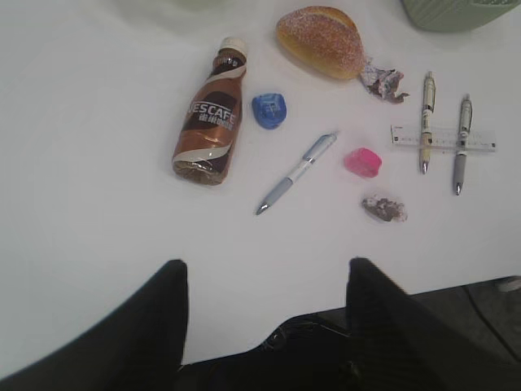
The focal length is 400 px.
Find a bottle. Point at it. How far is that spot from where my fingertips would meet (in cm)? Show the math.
Where the fingertips would meet: pixel (268, 287), depth ≈ 12.0 cm
Bottle: pixel (209, 124), depth ≈ 39.4 cm
Forward = object depth - fingertip depth = 39.4 - 12.0 = 27.4 cm
Right of the fingertips ≈ -5.3 cm
Down from the fingertips ≈ -8.8 cm
Total distance = sqrt(forward^2 + right^2 + down^2) = sqrt(27.4^2 + (-5.3)^2 + (-8.8)^2) = 29.3 cm
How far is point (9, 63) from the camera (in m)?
0.417
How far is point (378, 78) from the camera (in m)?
0.523
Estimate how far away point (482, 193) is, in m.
0.528
